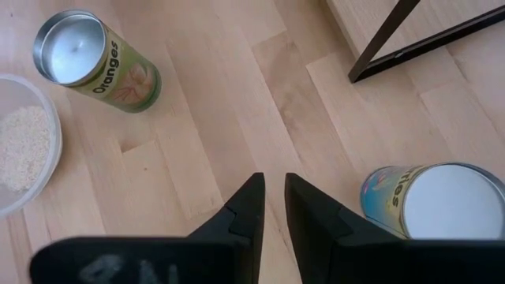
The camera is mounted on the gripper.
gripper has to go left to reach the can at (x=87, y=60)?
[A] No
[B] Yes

[B] Yes

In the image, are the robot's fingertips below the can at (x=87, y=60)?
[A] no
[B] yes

[B] yes

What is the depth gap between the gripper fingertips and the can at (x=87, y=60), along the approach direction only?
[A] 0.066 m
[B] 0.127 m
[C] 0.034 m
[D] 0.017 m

[B] 0.127 m

